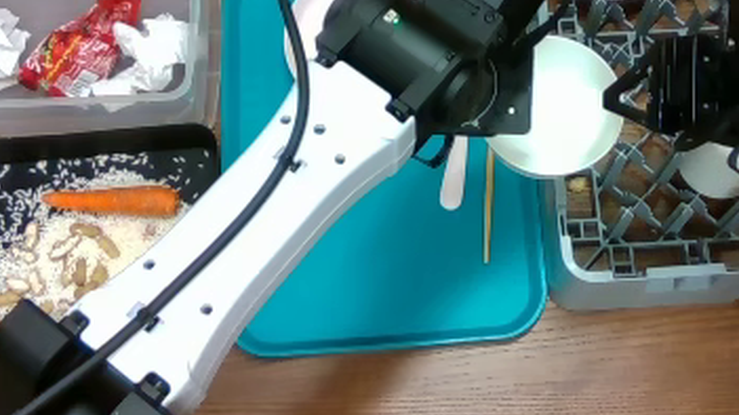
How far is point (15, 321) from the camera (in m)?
0.41
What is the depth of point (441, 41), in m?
0.48
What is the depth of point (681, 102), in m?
0.66
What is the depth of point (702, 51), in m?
0.65
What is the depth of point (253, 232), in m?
0.44
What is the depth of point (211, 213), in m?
0.44
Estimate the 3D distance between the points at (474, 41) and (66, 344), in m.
0.24
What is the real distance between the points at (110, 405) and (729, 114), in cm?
42.4
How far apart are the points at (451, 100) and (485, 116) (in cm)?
17.3
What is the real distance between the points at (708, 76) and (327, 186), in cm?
31.0
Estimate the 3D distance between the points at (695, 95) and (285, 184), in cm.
31.0
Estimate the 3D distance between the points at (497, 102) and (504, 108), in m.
0.006
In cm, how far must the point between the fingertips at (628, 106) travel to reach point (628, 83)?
4.5
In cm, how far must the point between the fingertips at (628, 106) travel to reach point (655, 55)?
8.3
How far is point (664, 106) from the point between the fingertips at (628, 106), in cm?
8.7
